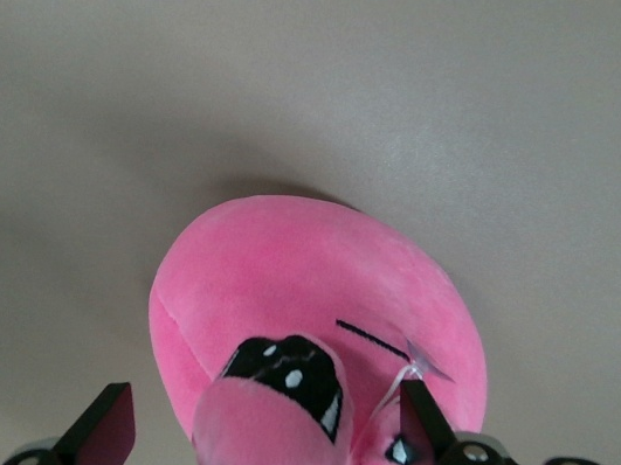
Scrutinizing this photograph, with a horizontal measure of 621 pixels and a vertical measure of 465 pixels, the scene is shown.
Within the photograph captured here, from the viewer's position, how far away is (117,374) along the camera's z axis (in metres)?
0.32

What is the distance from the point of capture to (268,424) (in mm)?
130

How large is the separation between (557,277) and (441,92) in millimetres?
143

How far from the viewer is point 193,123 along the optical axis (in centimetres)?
28.4

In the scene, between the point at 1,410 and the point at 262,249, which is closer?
the point at 262,249

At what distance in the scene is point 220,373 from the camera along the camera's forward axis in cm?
15.3

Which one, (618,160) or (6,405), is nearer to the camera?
(618,160)

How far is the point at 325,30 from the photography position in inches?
10.69

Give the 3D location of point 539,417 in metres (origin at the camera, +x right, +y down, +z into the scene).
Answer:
(0.160, 0.130, 0.321)

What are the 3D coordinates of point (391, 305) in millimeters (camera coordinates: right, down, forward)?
(35, 32, 201)

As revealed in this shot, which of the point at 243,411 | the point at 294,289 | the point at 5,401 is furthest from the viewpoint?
the point at 5,401

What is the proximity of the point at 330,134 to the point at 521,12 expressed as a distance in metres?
0.13

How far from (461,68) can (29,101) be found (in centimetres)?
27.3

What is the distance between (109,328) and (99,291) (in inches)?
1.10

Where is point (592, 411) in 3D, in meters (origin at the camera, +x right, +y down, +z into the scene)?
(0.196, 0.125, 0.320)

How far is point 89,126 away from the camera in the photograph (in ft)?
0.94

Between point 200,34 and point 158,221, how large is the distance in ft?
0.40

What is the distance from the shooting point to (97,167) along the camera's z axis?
0.954ft

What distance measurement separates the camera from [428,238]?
297 mm

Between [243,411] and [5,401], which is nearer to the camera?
[243,411]

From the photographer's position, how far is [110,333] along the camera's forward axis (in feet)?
1.03

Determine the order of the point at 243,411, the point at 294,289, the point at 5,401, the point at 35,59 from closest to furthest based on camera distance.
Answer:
the point at 243,411
the point at 294,289
the point at 35,59
the point at 5,401

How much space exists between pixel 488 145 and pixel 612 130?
0.247 ft
